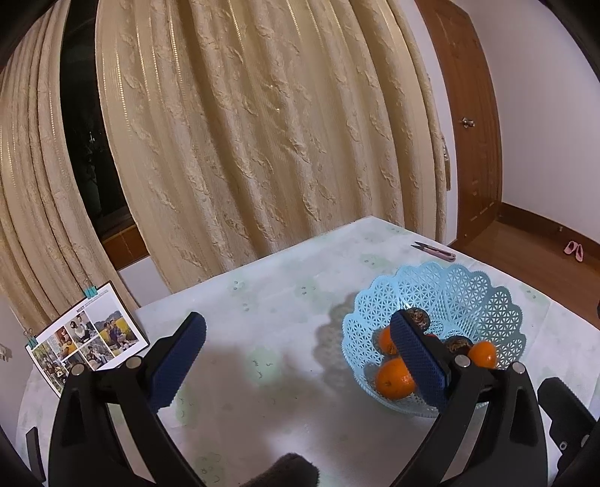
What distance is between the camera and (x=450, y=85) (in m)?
0.91

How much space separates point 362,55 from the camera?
0.58m

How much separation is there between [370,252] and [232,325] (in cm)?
29.5

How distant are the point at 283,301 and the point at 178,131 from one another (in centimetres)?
46.9

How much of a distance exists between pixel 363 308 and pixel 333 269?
163 mm

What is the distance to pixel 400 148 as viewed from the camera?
78.8 cm

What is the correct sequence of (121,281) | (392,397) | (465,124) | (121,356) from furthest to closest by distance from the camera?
(465,124)
(121,281)
(121,356)
(392,397)

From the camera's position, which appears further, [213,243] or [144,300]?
[144,300]

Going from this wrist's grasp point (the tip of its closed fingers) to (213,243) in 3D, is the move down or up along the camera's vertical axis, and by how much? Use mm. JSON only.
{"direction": "up", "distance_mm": 45}

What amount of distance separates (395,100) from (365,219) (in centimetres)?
54.5

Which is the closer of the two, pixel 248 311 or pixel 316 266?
pixel 248 311

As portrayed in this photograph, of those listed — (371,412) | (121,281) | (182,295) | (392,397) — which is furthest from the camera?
(121,281)

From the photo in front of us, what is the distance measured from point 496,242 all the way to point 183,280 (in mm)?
2153

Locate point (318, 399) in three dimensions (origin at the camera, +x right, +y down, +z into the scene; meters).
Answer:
(0.023, 0.169, 0.215)

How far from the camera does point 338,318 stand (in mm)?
321

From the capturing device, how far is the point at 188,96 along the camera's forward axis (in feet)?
1.68

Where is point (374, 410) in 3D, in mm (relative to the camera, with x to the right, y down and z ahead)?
(79, 169, 184)

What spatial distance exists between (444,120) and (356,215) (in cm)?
86.7

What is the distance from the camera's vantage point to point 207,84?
488 millimetres

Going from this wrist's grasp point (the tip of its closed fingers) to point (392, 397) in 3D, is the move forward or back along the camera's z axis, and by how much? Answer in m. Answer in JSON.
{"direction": "forward", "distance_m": 0.025}

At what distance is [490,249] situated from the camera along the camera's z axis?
1346 millimetres

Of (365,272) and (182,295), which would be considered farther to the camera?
(182,295)

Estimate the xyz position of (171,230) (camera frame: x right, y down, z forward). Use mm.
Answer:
(-378, -51, 615)

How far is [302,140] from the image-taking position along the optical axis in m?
0.60

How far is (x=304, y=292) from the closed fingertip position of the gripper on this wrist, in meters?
0.27

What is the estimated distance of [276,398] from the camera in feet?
0.74

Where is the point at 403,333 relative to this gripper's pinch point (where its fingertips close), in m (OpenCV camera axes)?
(0.048, 0.004, -0.039)
